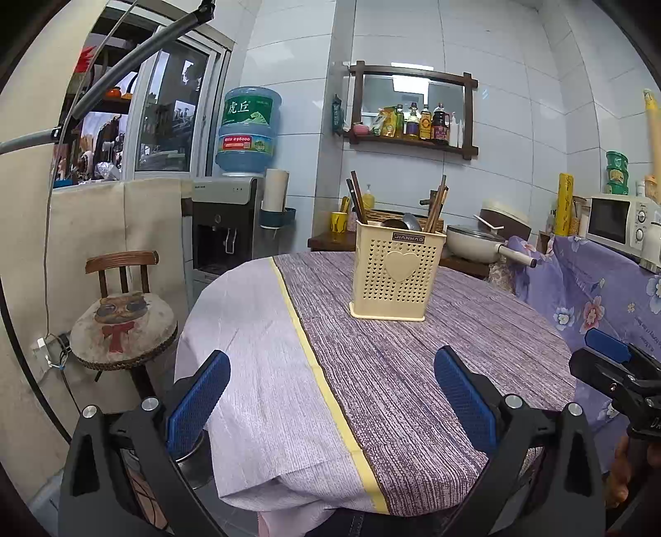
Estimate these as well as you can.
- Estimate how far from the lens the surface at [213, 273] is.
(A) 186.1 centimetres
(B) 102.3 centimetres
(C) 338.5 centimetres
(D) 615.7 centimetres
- B
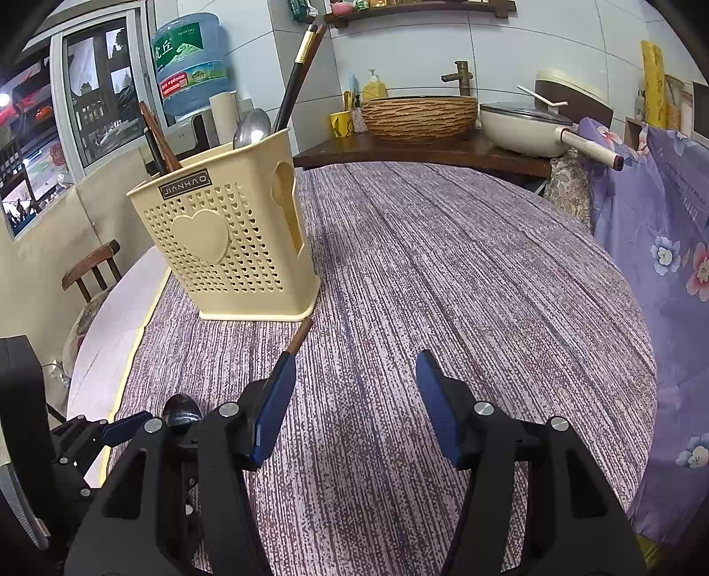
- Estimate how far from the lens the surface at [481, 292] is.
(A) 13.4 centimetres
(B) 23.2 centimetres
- B
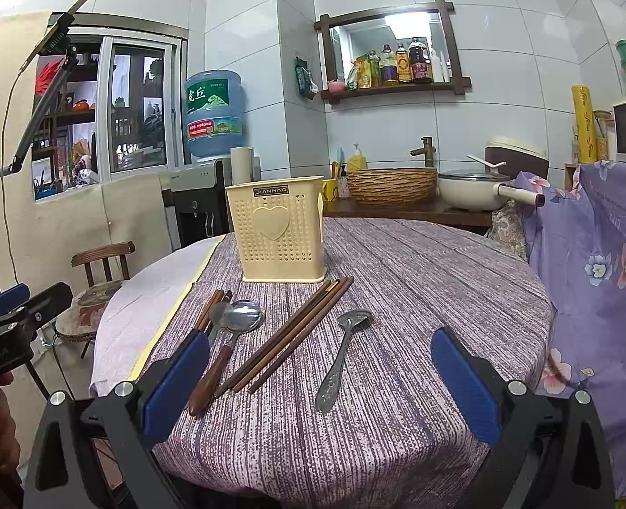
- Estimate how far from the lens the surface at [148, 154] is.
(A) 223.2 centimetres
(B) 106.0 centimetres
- B
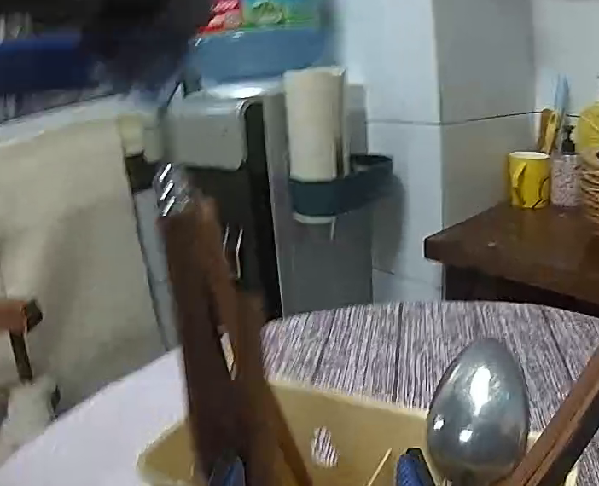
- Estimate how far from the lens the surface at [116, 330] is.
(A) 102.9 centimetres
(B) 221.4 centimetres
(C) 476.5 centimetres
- A
